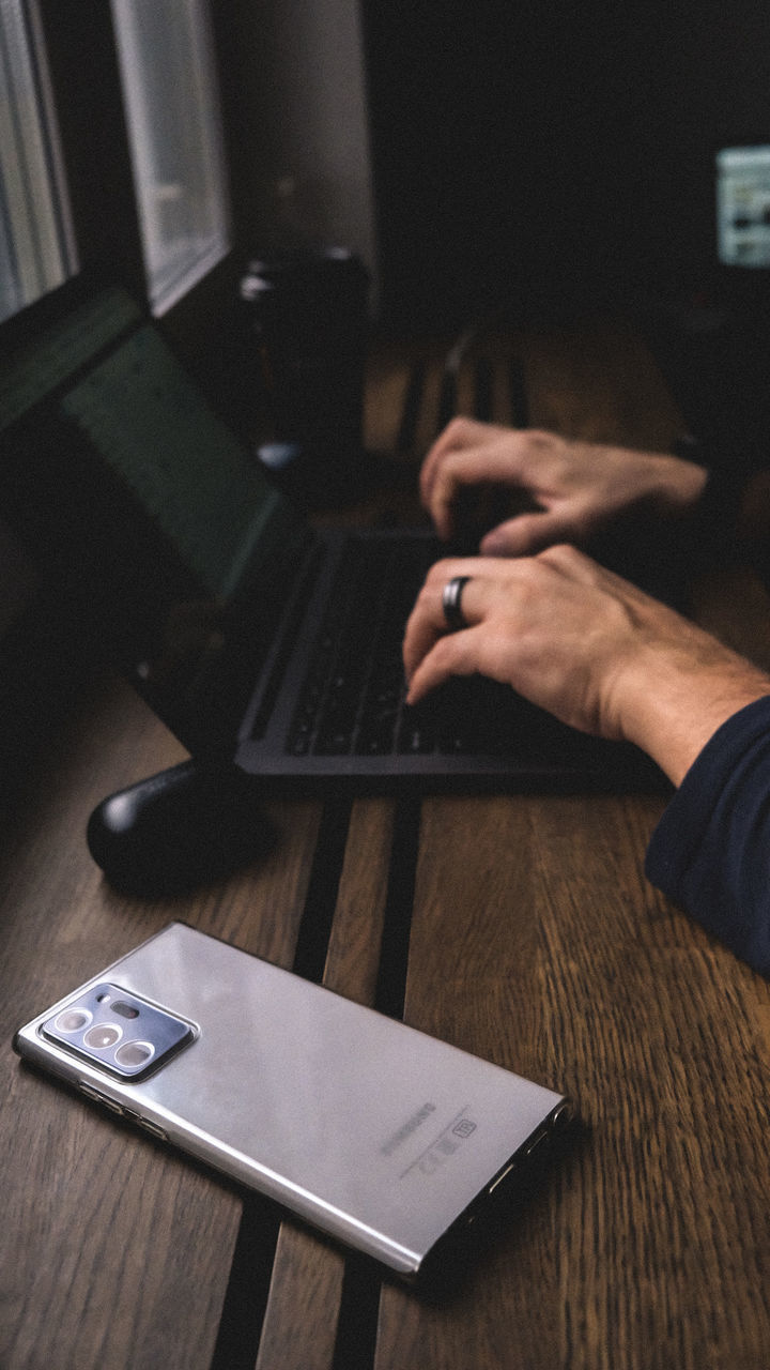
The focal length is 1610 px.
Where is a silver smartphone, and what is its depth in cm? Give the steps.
Location: (297, 1092)
Opposite edges: (63, 1002), (516, 1174)
Size in the image = sqrt((516 - 63)**2 + (1174 - 1002)**2) = 485 px
Physical size ~ 15.0 cm
Depth = focal length * physical size / size in the image = 1610 * 15.0 / 485 = 49.8 cm
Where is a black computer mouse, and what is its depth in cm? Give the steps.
Location: (179, 830)
Opposite edges: (89, 850), (262, 811)
Size in the image = sqrt((262 - 89)**2 + (850 - 811)**2) = 177 px
Physical size ~ 6.6 cm
Depth = focal length * physical size / size in the image = 1610 * 6.6 / 177 = 60.0 cm
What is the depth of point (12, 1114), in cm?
51.1
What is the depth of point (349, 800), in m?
0.64
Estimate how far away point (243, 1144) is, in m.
0.48
